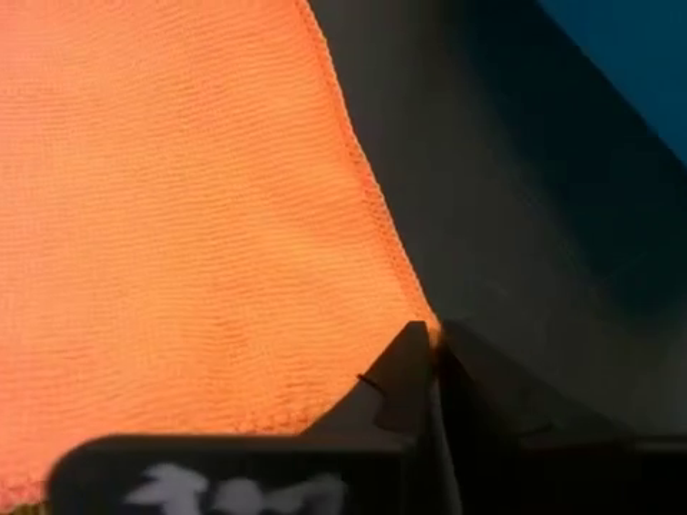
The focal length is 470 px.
more remote of the orange towel located at (142, 202) and the point at (42, 468):
orange towel located at (142, 202)
est. distance the point at (142, 276) to the point at (681, 388) (cm):
15.0
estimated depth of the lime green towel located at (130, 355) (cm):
lime green towel not found
